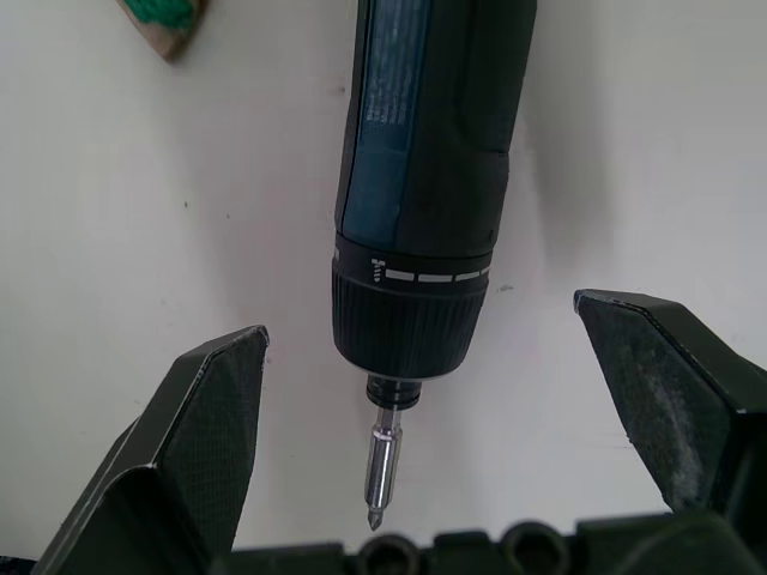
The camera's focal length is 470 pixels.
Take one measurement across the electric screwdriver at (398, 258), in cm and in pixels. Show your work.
True size ~ 3.8 cm
Edges: (334, 251), (489, 268)
Apparent size = sqrt((489 - 334)**2 + (268 - 251)**2) = 156 px
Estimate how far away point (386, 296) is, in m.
0.11
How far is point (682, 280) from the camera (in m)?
0.12
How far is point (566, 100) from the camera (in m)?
0.12
